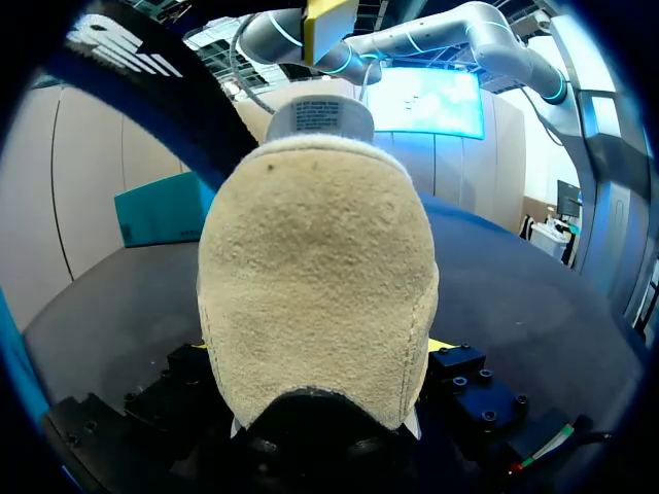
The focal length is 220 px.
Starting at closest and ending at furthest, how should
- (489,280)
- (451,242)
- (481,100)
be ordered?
(489,280), (451,242), (481,100)

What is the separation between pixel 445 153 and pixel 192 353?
7.658 feet

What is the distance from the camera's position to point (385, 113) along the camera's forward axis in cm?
160.5

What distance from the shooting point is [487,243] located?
11.91 inches

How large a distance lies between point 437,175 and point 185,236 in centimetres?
221.0

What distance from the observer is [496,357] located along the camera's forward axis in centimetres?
10.7

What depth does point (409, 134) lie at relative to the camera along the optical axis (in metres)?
1.793

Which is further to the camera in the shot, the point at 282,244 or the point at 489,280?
the point at 489,280

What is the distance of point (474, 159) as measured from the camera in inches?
67.00

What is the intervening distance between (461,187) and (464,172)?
0.170m

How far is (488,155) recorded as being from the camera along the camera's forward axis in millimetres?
1669

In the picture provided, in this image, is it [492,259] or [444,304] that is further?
[492,259]

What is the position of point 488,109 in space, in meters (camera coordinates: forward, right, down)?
(1.456, 1.717, -1.524)

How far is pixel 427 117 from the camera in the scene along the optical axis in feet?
4.823

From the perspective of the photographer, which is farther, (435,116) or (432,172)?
(432,172)

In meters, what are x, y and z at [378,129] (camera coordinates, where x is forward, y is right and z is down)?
(1.693, 0.454, -1.104)

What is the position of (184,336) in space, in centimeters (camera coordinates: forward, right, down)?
(14.6, -12.1, 7.1)

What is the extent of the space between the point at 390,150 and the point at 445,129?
619 millimetres

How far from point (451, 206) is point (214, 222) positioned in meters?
0.673

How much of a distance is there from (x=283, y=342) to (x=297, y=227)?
26 mm

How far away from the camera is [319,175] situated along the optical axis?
45mm

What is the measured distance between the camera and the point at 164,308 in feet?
0.589

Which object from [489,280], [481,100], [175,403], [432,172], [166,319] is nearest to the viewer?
[175,403]
